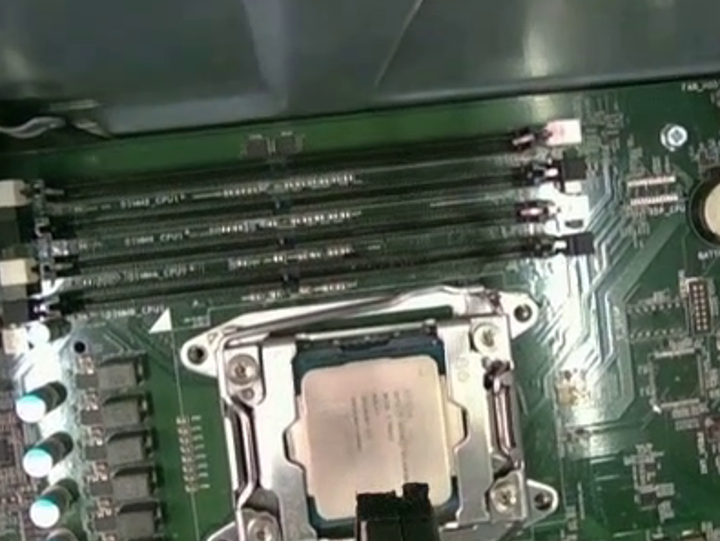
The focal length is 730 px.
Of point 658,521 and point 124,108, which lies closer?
point 124,108

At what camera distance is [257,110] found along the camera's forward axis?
19.7 centimetres

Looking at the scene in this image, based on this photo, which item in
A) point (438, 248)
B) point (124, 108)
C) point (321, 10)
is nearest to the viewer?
point (321, 10)

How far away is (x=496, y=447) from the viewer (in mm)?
209

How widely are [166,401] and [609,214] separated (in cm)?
13.9

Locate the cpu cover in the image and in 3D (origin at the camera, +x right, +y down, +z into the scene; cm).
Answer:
(232, 352), at (-3.5, 2.3, 20.1)

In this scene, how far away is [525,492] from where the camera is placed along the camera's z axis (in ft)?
0.69

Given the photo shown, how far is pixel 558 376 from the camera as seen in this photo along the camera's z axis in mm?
215

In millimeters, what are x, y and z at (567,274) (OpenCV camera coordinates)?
(61, 1, 214)

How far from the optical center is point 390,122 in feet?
0.67

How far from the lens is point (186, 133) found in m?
0.20

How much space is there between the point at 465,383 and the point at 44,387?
0.12 m

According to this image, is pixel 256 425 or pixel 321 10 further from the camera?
pixel 256 425

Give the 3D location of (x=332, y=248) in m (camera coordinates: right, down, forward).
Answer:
(-0.008, -0.006, 0.206)

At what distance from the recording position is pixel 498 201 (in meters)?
0.21

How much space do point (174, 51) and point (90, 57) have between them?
0.02 metres

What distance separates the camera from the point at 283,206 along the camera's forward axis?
203 millimetres

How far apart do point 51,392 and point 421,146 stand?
0.12m
